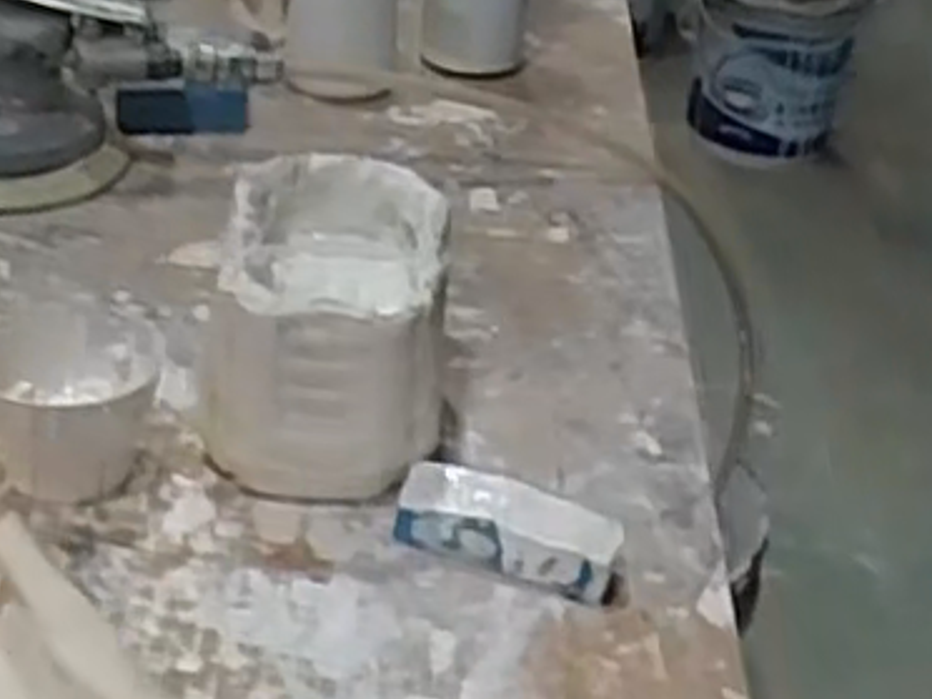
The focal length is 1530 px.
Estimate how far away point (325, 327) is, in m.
0.520
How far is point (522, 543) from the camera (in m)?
0.505
